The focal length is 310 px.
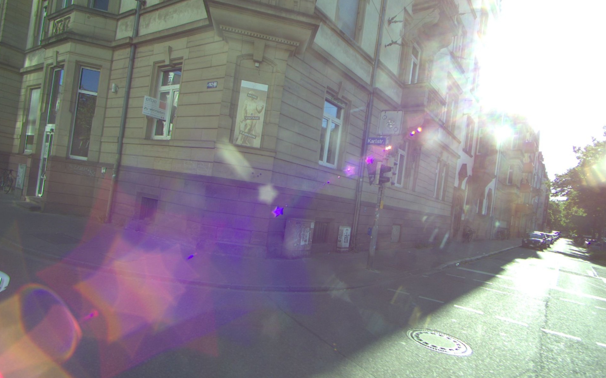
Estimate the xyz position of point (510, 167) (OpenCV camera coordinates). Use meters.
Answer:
(22.98, -2.25, 34.69)

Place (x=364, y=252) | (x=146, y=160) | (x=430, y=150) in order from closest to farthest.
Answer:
(x=146, y=160)
(x=364, y=252)
(x=430, y=150)

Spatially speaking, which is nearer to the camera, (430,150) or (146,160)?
(146,160)

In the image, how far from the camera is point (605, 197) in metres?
37.8

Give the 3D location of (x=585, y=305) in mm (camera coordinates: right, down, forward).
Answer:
(6329, 2515, 6944)

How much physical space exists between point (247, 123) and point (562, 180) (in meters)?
49.6

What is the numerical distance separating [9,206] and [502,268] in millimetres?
16350

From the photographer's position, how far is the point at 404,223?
13.7 meters

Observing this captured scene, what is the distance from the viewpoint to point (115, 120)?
32.7ft

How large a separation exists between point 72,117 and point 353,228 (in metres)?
9.78

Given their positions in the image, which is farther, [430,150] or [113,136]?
[430,150]

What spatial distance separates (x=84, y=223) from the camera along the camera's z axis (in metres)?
7.98

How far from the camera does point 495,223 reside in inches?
1256

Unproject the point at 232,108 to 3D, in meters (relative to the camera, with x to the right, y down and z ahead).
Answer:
(-1.67, -1.85, 7.50)

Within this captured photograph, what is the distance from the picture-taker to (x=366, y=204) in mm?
10959

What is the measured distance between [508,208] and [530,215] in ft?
92.2

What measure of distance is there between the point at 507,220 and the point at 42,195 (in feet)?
141

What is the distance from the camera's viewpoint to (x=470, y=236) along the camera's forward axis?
76.2 feet

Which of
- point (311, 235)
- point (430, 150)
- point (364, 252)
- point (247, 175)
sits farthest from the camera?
point (430, 150)

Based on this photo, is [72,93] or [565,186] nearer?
[72,93]

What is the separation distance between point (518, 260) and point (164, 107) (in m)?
16.7

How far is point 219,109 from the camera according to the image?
766 cm

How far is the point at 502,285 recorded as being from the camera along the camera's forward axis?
8048 millimetres
